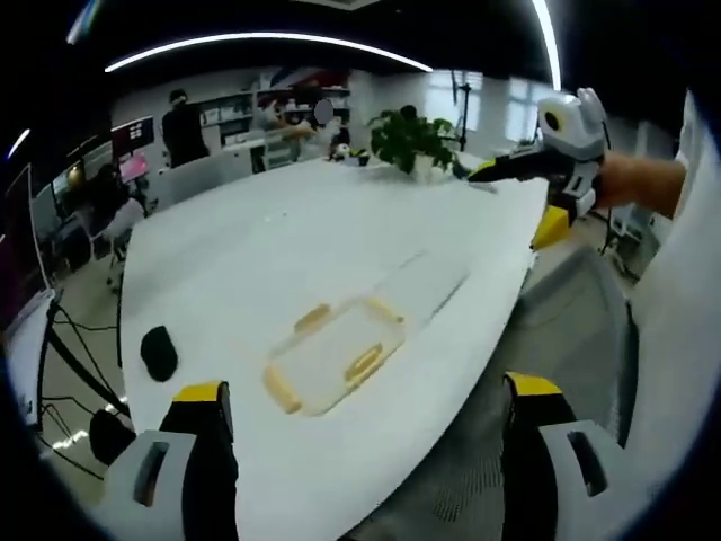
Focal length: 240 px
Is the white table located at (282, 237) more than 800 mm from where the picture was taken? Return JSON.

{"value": false}

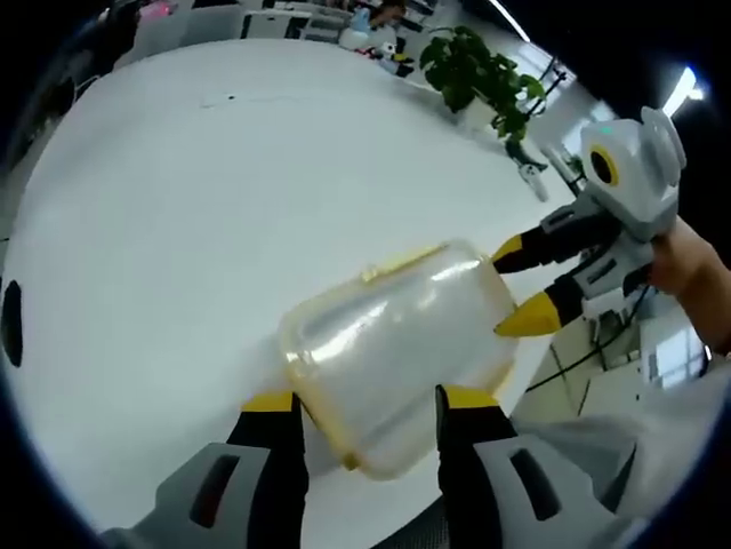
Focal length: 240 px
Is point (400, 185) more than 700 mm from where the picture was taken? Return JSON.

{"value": false}

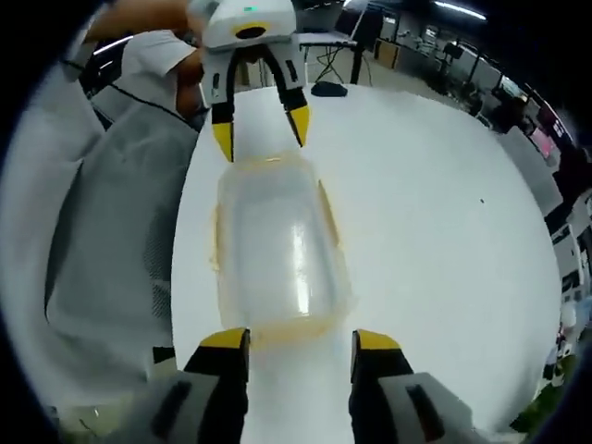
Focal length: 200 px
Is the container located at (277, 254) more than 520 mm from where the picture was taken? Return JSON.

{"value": false}

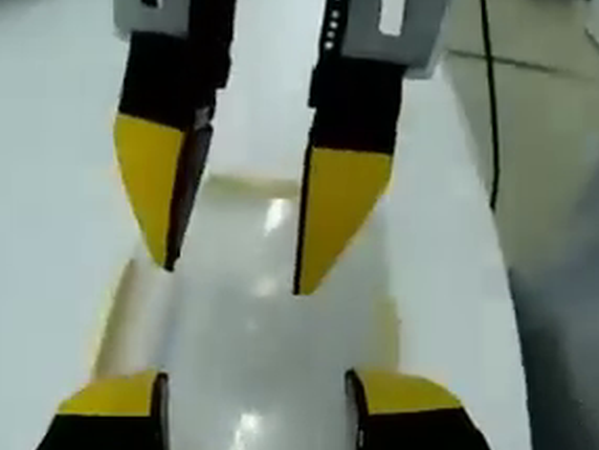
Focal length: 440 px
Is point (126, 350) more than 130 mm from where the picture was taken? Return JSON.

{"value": true}

